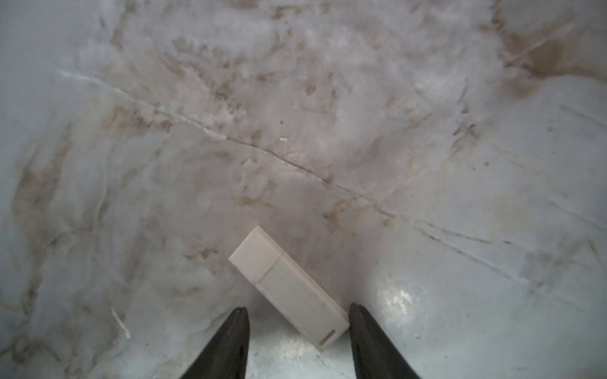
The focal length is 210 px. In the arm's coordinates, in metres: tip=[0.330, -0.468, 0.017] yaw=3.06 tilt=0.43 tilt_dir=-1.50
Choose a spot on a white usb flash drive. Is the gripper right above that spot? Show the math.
White usb flash drive: at (285, 285)
Where the gripper would land: (300, 314)
Error right in the picture ≈ -0.005 m
Error up in the picture ≈ 0.016 m
Picture right, in the arm's axes = (cos(yaw), sin(yaw)) = (cos(3.06), sin(3.06)) = (-0.997, 0.082)
Picture up, in the arm's axes = (-sin(yaw), cos(yaw)) = (-0.082, -0.997)
Move = error right * picture right + error up * picture up = -0.005 * (-0.997, 0.082) + 0.016 * (-0.082, -0.997) = (0.004, -0.016) m
New position = tip + move = (0.330, -0.468) + (0.004, -0.016) = (0.334, -0.484) m
Distance to move = sqrt(0.004^2 + (-0.016)^2) = 0.016 m
Lined up (within 0.02 m)? 0.016 < 0.02, so yes
